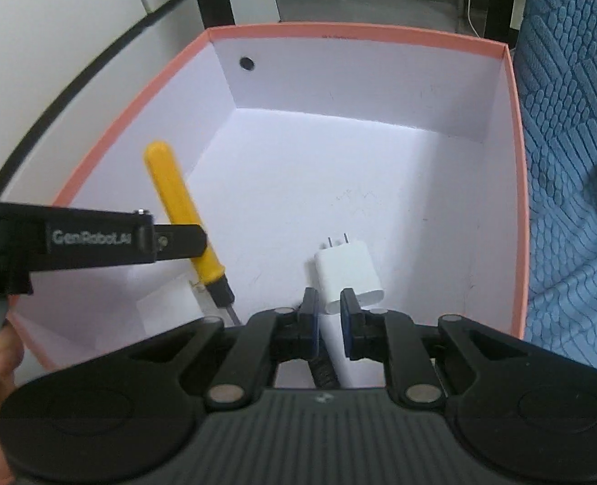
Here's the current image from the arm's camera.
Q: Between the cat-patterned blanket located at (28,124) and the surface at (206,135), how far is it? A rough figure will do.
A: Cat-patterned blanket not visible
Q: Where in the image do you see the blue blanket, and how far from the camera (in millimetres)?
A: (593,71), 186 millimeters
